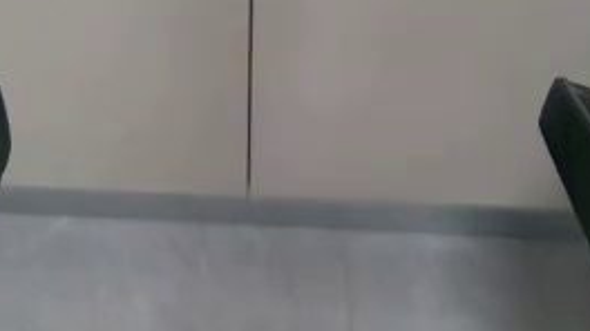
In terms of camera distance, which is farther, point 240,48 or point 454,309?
point 454,309

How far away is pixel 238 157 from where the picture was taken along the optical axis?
0.81 metres

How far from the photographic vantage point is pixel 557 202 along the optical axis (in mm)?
873

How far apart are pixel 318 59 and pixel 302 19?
0.05 metres

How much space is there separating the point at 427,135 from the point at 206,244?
31.5 centimetres

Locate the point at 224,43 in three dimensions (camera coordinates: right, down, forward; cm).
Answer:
(-6.8, -11.8, 68.9)

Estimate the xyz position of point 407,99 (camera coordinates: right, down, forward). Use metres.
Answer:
(0.113, -0.068, 0.747)

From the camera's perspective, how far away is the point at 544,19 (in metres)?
0.68

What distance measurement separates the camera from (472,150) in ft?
2.64

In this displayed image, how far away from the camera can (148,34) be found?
0.68 meters

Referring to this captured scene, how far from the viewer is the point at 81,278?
87.5cm

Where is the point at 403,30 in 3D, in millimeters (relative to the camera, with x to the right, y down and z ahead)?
(99, -127, 682)

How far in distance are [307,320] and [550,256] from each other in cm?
32.6

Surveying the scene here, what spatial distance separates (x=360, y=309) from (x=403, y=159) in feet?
0.63

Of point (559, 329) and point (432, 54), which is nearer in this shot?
point (432, 54)

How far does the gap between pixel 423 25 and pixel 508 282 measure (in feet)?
1.27

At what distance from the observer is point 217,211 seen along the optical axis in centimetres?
93.1

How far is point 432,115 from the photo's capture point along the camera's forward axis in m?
0.76

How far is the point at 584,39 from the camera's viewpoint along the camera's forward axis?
0.70 meters

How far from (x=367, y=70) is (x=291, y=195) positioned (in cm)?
20.4

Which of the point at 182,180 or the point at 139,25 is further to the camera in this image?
the point at 182,180
